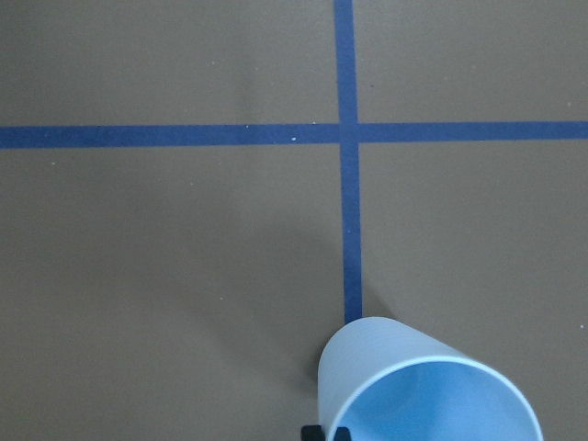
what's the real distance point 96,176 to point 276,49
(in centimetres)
10.5
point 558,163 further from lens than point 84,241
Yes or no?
Yes
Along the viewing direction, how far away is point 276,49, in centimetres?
20.9
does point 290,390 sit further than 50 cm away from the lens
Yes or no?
No
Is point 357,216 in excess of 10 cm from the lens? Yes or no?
Yes
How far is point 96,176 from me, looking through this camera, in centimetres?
19.9
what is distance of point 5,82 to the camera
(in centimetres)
19.0
